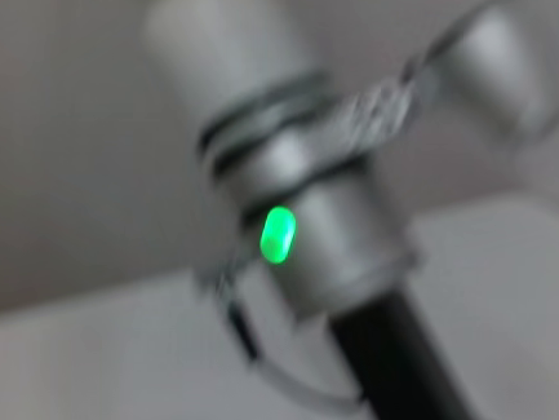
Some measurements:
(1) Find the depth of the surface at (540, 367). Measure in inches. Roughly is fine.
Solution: 23 inches
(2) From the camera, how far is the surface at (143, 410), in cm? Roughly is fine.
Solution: 61 centimeters
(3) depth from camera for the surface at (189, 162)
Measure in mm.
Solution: 1268 millimeters
